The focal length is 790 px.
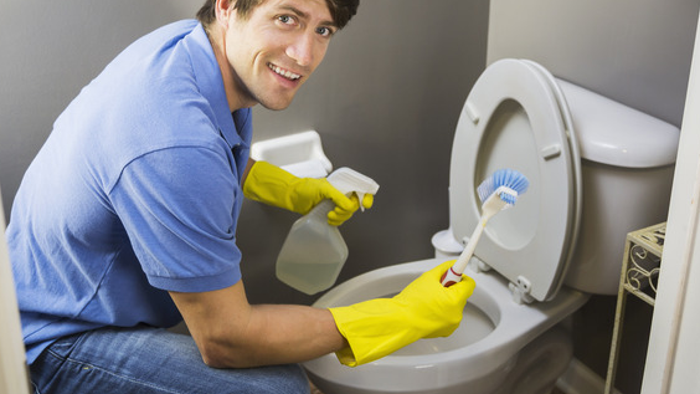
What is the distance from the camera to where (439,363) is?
1404 millimetres

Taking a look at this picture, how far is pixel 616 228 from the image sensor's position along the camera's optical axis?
1.42m

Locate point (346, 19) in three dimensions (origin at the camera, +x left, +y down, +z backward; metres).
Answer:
(0.01, -0.29, -1.27)

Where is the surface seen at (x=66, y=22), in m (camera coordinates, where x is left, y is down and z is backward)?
(0.53, -0.32, -1.42)

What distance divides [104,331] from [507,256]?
788mm

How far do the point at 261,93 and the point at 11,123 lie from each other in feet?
1.81

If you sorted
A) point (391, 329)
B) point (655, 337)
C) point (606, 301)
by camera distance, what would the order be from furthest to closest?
point (606, 301) > point (391, 329) > point (655, 337)

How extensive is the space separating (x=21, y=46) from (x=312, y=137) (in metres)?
0.65

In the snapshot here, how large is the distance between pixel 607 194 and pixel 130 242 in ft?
2.69

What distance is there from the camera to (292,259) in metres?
1.69

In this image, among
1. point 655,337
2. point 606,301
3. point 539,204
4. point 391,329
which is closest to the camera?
point 655,337

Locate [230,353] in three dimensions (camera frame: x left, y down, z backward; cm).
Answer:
(18, 23, -116)

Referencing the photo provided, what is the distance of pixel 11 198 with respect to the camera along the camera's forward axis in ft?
5.07

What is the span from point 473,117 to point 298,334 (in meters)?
0.64

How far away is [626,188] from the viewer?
1393mm

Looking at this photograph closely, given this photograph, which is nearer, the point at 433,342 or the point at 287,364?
the point at 287,364

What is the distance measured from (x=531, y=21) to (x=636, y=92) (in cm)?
32

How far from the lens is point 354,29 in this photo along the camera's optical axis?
1.73 metres

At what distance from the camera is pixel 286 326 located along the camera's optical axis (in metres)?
1.19

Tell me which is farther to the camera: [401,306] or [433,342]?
[433,342]

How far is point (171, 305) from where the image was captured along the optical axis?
1.32 metres

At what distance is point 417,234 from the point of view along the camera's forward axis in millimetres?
2094

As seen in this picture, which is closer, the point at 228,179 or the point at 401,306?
the point at 228,179
